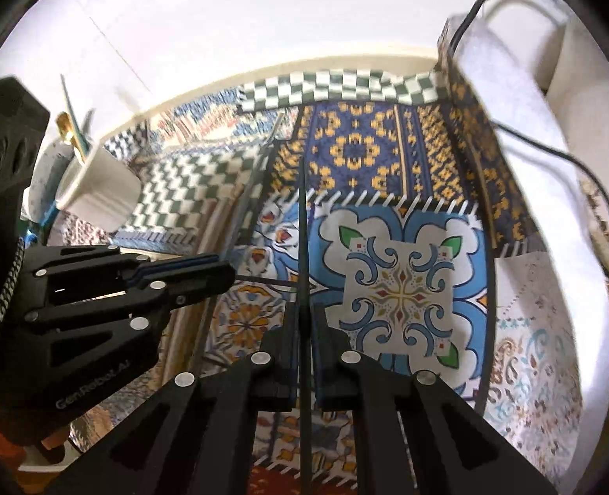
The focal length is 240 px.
**distance from camera to the surface at (438, 136)?**
About 18.0 centimetres.

**distance from camera to the surface at (185, 123)?**
About 26.7 centimetres.

**distance from camera to the surface at (462, 374)?**
About 11.4 centimetres.

**distance from camera to the surface at (487, 355)?**
About 11.3 centimetres.

**distance from camera to the surface at (353, 267)?**
About 15.6 centimetres.

**distance from camera to the surface at (117, 309)?**
About 6.8 centimetres.

**Depth estimate for the surface at (341, 430), please.**
About 12.0 centimetres.

**Distance of the surface at (117, 309) relative to the surface at (438, 136)?**
About 25.6 centimetres.

